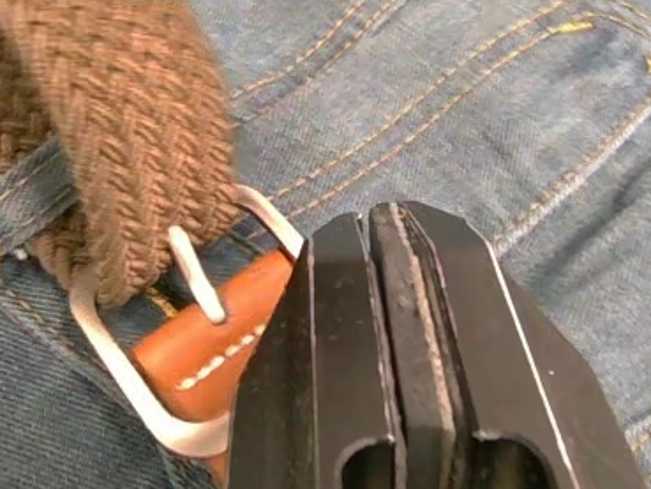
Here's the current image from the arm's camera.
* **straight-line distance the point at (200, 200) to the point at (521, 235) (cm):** 8
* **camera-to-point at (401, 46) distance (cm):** 19
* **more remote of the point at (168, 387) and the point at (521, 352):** point at (168, 387)
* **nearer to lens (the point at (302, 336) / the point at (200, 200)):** point at (302, 336)
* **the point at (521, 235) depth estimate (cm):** 17
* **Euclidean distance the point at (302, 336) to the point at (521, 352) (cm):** 2
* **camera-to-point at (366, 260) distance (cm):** 8
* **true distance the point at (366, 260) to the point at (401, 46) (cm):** 13
